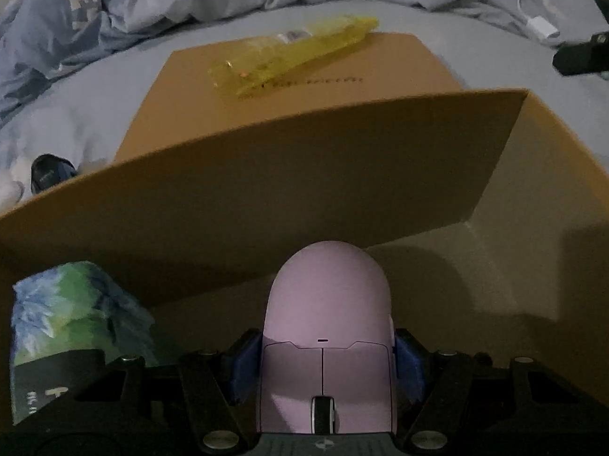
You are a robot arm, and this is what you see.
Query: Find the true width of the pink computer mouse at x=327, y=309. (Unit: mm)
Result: Looks like 49 millimeters.
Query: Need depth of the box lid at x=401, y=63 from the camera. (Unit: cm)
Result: Estimated at 29.3 centimeters.
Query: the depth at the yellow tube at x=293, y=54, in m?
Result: Maybe 0.264 meters.
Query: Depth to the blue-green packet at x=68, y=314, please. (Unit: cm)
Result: Its depth is about 9.3 centimeters.
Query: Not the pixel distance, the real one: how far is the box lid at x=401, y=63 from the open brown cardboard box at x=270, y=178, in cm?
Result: Just about 23.2 centimeters.
